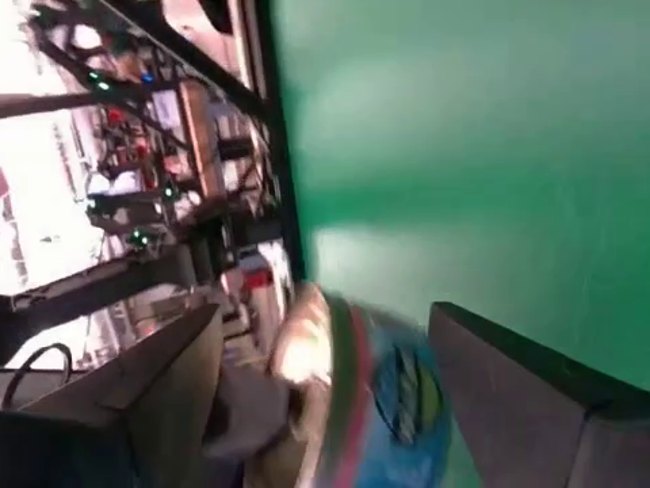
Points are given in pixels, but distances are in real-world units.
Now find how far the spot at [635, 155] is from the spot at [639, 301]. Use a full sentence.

A straight line from the spot at [639, 301] to the spot at [635, 155] would be 5.1 cm long.

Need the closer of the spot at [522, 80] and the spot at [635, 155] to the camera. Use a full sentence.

Out of the spot at [522, 80] and the spot at [635, 155], closest to the camera is the spot at [635, 155].

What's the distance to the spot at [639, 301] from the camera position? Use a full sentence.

Measured from the camera, the spot at [639, 301] is 16.1 cm away.

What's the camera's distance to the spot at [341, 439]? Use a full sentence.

The distance between the lens and the spot at [341, 439] is 16.5 cm.

